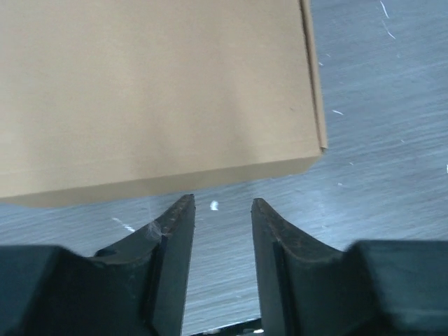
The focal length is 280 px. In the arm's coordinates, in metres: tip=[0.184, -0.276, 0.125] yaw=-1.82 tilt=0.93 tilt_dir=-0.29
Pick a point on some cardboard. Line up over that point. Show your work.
Cardboard: at (133, 98)
Where the gripper would land: (215, 192)
Offset right in the picture ≈ -0.061 m
Offset up in the picture ≈ 0.069 m
Picture right, in the arm's axes = (cos(yaw), sin(yaw)) = (cos(-1.82), sin(-1.82)) = (-0.247, -0.969)
Picture up, in the arm's axes = (-sin(yaw), cos(yaw)) = (0.969, -0.247)
Move = offset right × picture right + offset up × picture up = -0.061 × (-0.247, -0.969) + 0.069 × (0.969, -0.247) = (0.082, 0.042) m
Target = tip + move = (0.184, -0.276) + (0.082, 0.042) = (0.266, -0.234) m
Distance to move = √(0.082² + 0.042²) = 0.092 m
Already lined up (within 0.02 m)? 0.092 ≥ 0.02, so no
